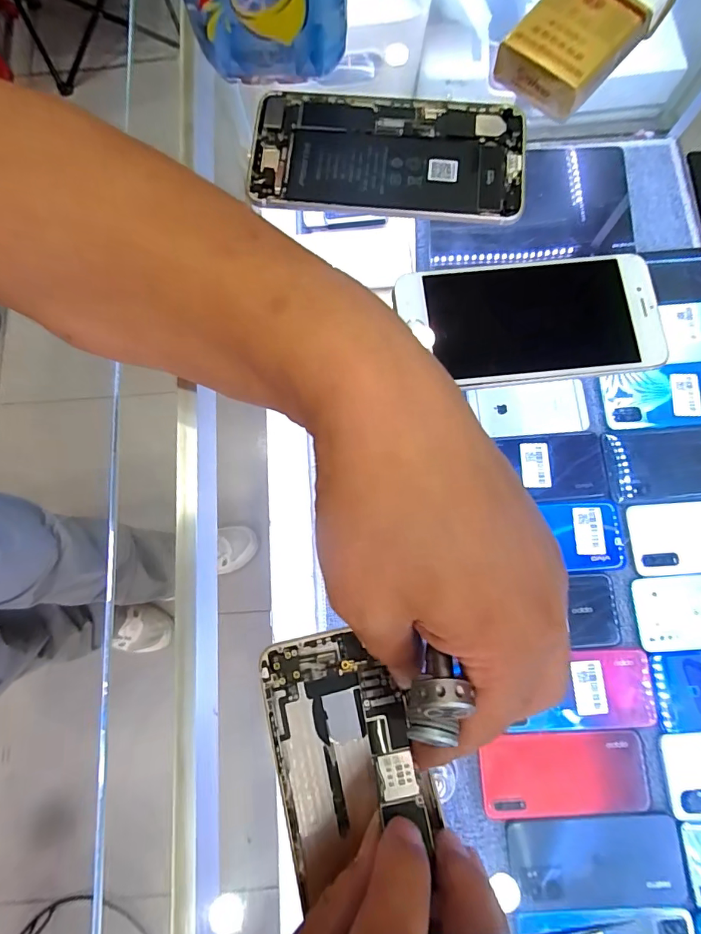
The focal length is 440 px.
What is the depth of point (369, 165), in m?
0.251
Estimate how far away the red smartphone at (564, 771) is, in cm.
43.9
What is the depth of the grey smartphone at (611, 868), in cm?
42.1
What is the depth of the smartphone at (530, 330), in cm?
22.9
